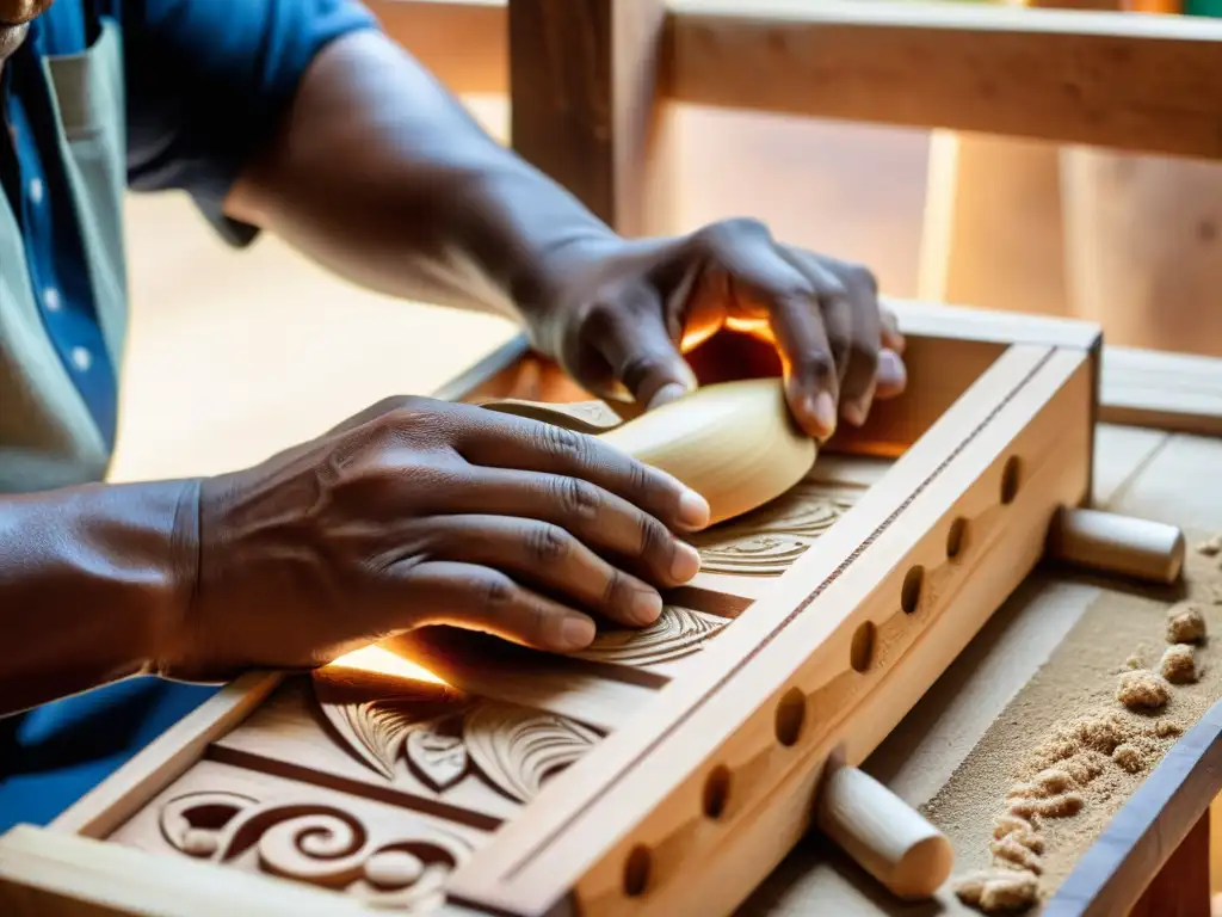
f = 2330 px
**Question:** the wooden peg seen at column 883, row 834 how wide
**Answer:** about 25 millimeters

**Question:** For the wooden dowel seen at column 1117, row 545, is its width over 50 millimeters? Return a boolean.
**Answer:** false

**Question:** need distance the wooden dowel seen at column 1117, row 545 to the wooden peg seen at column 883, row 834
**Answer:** about 245 millimeters

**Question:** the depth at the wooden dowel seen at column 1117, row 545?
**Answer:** about 953 millimeters

